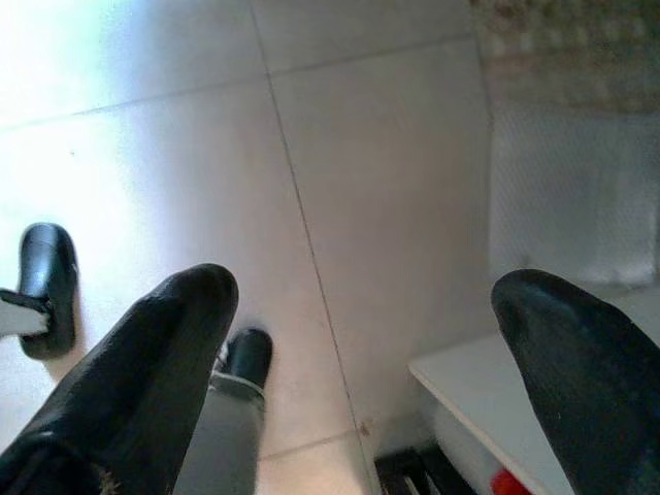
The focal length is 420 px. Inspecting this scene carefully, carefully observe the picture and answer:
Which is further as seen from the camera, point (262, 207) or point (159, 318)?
point (262, 207)

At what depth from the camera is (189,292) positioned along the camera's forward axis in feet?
0.275

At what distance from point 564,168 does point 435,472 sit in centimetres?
50.7

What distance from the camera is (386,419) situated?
26.44 inches

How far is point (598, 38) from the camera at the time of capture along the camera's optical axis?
65.2 cm

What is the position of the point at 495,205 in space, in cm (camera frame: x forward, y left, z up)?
(65.2, -26.0, 6.3)

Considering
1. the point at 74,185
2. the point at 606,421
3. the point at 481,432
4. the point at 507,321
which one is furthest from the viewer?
the point at 74,185

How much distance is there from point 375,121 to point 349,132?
4.4 cm

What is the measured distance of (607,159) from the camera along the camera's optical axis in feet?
2.185

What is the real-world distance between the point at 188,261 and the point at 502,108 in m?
0.531

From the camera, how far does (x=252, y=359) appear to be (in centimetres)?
60.1

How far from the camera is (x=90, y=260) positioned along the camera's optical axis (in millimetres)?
590

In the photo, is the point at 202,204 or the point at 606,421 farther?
the point at 202,204

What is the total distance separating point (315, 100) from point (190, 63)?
7.23 inches

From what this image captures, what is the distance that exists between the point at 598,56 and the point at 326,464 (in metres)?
0.781

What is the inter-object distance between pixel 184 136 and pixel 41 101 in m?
0.196

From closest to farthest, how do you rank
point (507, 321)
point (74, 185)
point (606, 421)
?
point (606, 421) < point (507, 321) < point (74, 185)

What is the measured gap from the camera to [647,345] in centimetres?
6.7

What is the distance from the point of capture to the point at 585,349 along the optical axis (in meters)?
0.070

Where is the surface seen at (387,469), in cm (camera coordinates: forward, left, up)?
(64.7, -8.9, -34.9)

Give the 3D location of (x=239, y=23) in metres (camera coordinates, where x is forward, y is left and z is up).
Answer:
(0.591, 0.129, 0.319)

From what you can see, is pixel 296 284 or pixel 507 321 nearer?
pixel 507 321

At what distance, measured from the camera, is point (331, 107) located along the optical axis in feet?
2.019
